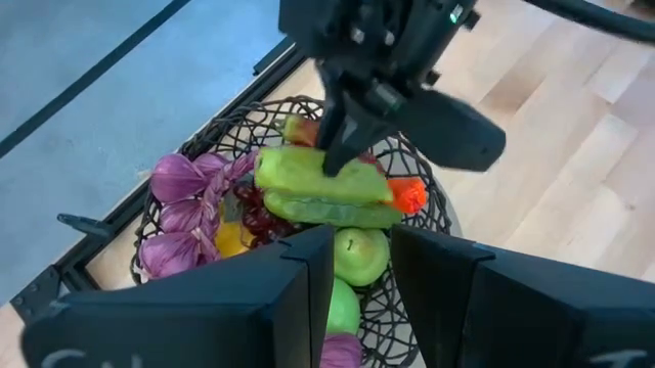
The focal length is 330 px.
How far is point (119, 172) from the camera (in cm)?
134.8
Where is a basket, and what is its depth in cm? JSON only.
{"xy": [221, 129], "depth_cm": 37.4}
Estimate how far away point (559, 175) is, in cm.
43.8
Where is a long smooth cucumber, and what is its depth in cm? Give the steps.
Position in the image: (338, 214)
Opposite edges: (265, 204), (400, 221)
Size in the image = √((400 − 265)² + (221 − 204)²) = 136 px
Physical size ≈ 13.9 cm
Distance = focal length × physical size / size in the image = 330 × 13.9 / 136 = 33.7 cm
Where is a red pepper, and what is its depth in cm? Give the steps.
Position in the image: (406, 192)
Opposite edges: (406, 178), (409, 215)
Size in the image = √((409 − 406)² + (215 − 178)²) = 37 px
Physical size ≈ 3.5 cm
Distance = focal length × physical size / size in the image = 330 × 3.5 / 37 = 31.2 cm
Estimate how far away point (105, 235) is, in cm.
40.6
